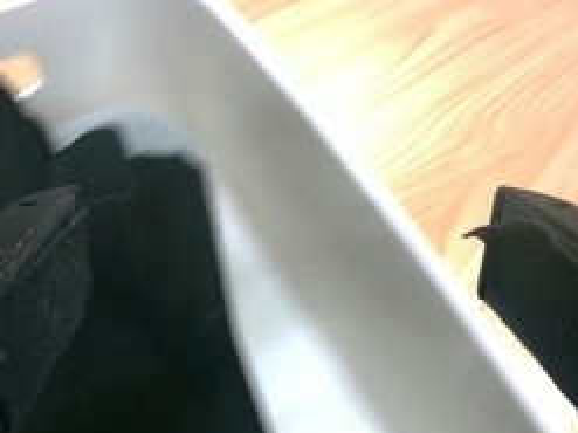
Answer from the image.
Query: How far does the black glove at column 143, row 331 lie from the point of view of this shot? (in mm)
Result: approx. 203 mm
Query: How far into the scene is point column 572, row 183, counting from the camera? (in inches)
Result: approx. 11.6 in
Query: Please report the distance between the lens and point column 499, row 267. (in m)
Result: approx. 0.100 m
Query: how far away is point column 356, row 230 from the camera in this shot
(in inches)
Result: approx. 7.1 in
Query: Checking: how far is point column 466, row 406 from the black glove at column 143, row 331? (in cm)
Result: approx. 12.3 cm
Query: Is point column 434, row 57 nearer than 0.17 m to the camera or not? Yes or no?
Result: no
